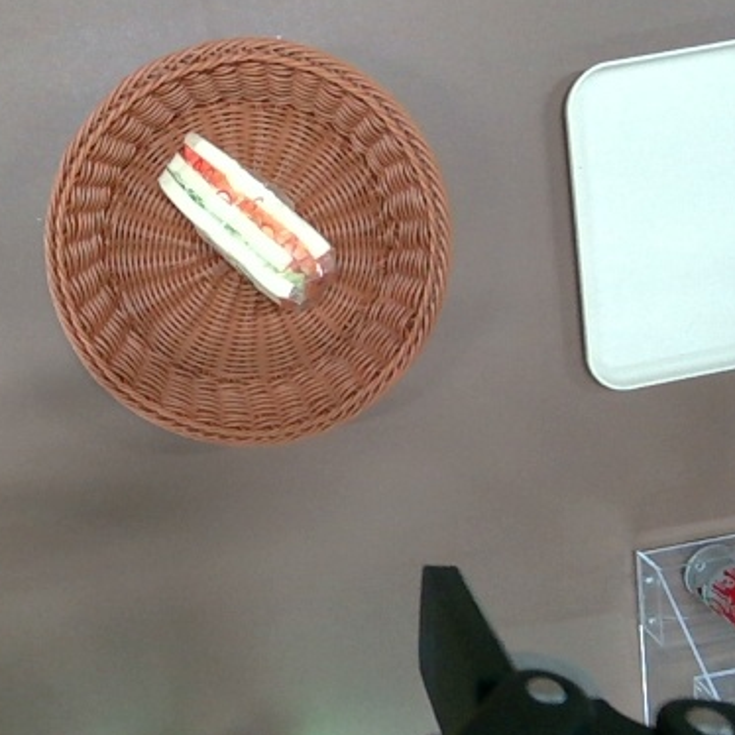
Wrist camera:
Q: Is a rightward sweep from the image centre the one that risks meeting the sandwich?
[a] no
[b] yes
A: [a]
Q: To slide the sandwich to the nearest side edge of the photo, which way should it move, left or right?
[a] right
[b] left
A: [b]
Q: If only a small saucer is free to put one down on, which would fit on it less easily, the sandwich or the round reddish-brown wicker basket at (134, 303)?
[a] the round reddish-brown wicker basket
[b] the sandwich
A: [a]
